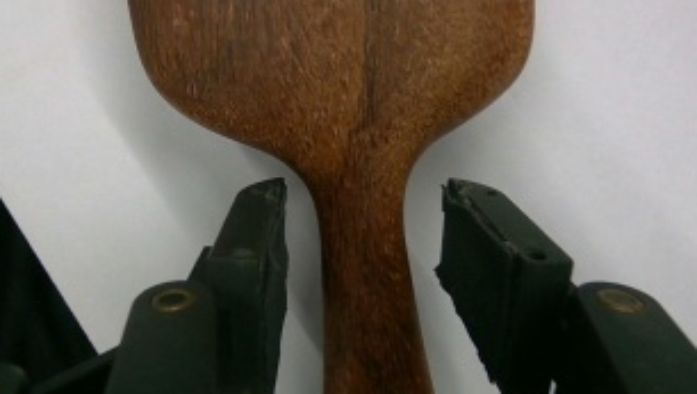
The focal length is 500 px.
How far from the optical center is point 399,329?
0.082 m

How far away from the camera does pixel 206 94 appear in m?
0.091

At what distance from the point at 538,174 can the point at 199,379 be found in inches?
4.26

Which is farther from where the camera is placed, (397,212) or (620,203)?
(620,203)

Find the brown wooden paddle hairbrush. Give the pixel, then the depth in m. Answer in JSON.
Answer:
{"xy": [342, 87], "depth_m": 0.092}

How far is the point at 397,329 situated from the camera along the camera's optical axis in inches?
3.24

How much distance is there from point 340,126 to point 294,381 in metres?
0.066

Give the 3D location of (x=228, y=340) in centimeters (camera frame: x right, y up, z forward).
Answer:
(-1.7, -2.0, 7.0)

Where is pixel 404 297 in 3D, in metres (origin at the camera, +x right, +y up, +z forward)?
(0.009, -0.017, 0.083)

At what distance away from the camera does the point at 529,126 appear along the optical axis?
135 mm

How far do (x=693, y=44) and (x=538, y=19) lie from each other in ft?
0.151

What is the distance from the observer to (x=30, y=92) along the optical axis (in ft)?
0.390

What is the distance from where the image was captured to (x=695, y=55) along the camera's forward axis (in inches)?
5.67

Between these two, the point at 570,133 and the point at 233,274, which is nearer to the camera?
the point at 233,274

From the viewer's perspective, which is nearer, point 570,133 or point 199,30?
point 199,30

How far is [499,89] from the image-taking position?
0.089m

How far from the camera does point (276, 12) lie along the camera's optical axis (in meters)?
0.076

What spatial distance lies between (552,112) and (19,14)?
0.467 ft
